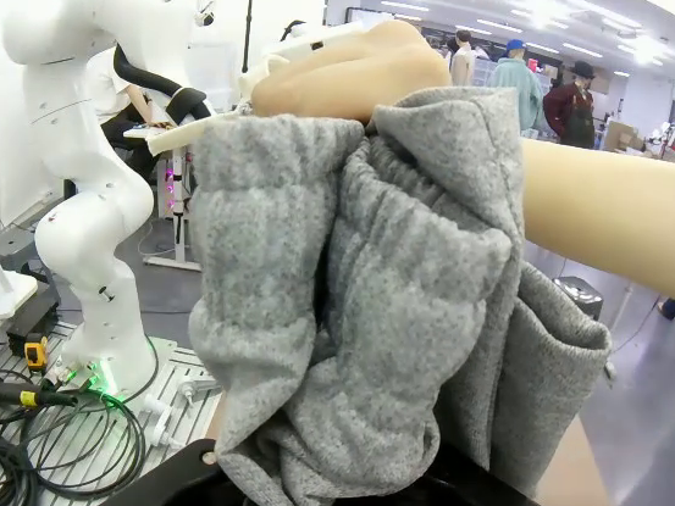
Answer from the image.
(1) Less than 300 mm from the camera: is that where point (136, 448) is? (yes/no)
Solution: no
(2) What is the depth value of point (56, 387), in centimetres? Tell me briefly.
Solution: The camera sees point (56, 387) at a depth of 66.6 cm.
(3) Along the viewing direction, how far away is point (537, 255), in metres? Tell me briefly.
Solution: Point (537, 255) has a depth from the camera of 3.509 m.
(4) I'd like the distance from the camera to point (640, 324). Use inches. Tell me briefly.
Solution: The range from the camera to point (640, 324) is 102.3 in.
